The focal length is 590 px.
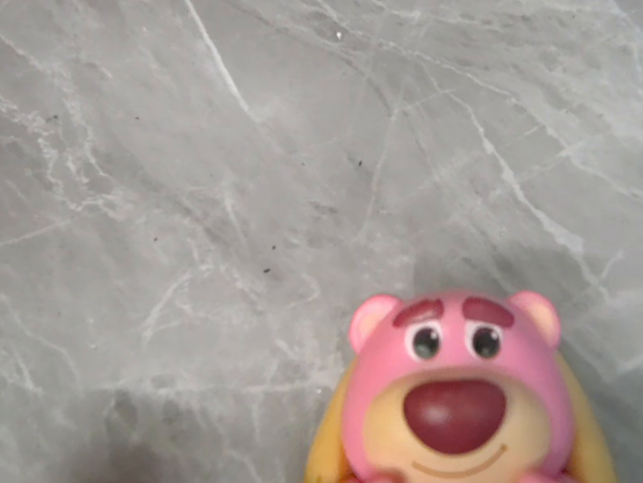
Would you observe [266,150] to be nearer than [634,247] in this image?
No

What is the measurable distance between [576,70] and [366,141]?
56 millimetres

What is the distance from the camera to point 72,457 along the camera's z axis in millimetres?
135

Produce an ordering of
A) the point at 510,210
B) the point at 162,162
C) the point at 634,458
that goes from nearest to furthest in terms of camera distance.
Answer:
the point at 634,458, the point at 510,210, the point at 162,162

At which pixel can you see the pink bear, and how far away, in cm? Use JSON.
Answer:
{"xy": [460, 462], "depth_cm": 8.3}

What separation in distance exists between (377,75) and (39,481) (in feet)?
0.359

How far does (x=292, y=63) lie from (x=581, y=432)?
110mm

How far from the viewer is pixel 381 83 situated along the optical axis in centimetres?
15.0

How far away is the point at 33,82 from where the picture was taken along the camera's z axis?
173 millimetres

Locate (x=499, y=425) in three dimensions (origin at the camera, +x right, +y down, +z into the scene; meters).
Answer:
(0.026, 0.024, 0.083)

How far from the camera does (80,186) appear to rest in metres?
0.158

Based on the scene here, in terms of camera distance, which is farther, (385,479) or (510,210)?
(510,210)

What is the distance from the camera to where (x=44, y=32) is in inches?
7.05

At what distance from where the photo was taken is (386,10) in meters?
0.158

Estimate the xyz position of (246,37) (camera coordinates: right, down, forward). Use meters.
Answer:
(-0.019, -0.053, 0.164)

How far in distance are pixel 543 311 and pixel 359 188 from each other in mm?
57

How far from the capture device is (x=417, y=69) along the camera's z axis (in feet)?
0.489

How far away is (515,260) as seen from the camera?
0.127 m
